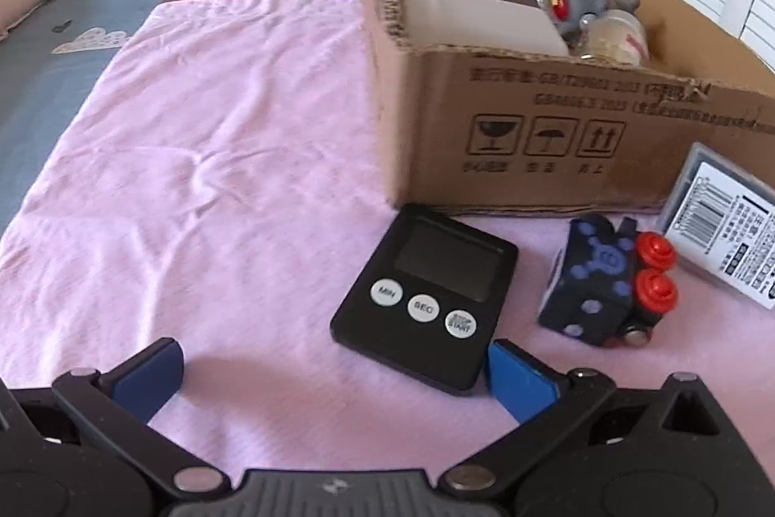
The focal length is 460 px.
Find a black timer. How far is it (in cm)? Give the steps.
Location: (424, 305)
Edge pixels: (365, 267), (496, 325)
Span in the image = sqrt((496 - 365)^2 + (325 - 267)^2) = 143 px
True span: about 5.1 cm
Depth = focal length * true span / span in the image = 460 * 5.1 / 143 = 16.4 cm
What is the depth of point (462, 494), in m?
0.056
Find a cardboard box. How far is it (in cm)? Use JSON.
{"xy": [475, 128], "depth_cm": 16.2}
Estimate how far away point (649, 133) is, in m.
0.159
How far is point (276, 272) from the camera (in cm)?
17.8
